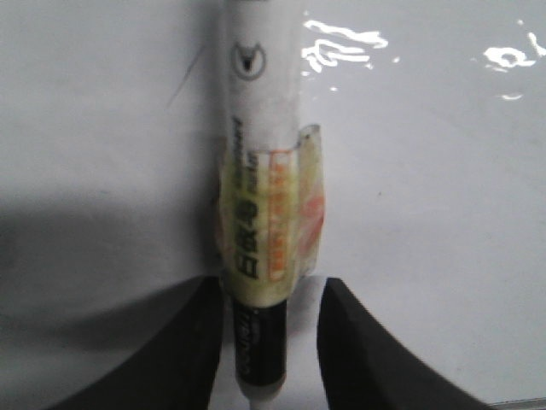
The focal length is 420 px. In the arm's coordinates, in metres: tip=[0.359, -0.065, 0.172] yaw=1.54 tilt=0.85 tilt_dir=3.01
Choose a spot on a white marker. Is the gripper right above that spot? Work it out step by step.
White marker: at (259, 213)
Going straight down, the gripper lands at: (272, 307)
Gap right in the image: about -0.009 m
Gap up in the image: about 0.012 m
Image right, in the arm's axes = (cos(yaw), sin(yaw)) = (cos(1.54), sin(1.54)) = (0.031, 1.000)
Image up, in the arm's axes = (-sin(yaw), cos(yaw)) = (-1.000, 0.031)
Move = gap right * image right + gap up * image up = -0.009 * (0.031, 1.000) + 0.012 * (-1.000, 0.031) = (-0.012, -0.009) m
Target = tip + move = (0.359, -0.065) + (-0.012, -0.009) = (0.347, -0.074) m
Distance to move = sqrt((-0.012)^2 + (-0.009)^2) = 0.015 m
Lined up (within 0.02 m)? 0.015 < 0.02, so yes
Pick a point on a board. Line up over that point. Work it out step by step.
Board: at (426, 172)
Going straight down, the gripper lands at: (272, 307)
Gap right in the image: about 0.041 m
Gap up in the image: about 0.037 m
Image right, in the arm's axes = (cos(yaw), sin(yaw)) = (cos(1.54), sin(1.54)) = (0.031, 1.000)
Image up, in the arm's axes = (-sin(yaw), cos(yaw)) = (-1.000, 0.031)
Move = gap right * image right + gap up * image up = 0.041 * (0.031, 1.000) + 0.037 * (-1.000, 0.031) = (-0.036, 0.042) m
Target = tip + move = (0.359, -0.065) + (-0.036, 0.042) = (0.323, -0.023) m
Distance to move = sqrt((-0.036)^2 + 0.042^2) = 0.055 m
Already lined up (within 0.02 m)? 0.055 >= 0.02, so no
